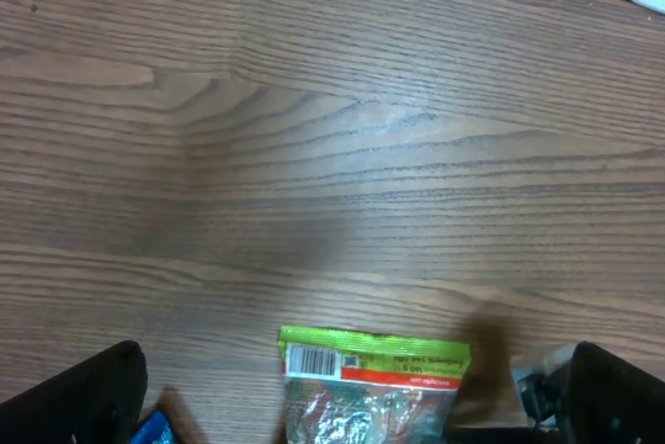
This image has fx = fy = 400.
The forward offset of the barcode at <312, 361> from the gripper's fingertips along the approach axis is 6 inches.
The forward offset of the packet at <371, 382> from the gripper's fingertips along the approach axis is 6 inches.
Measured in the wrist cam image, the packet at <371, 382>'s vertical distance from the end effector's aim line is 7 inches down.
Seen from the wrist camera, the barcode at <312, 361> is offset from the fingertips by 1 inch left.
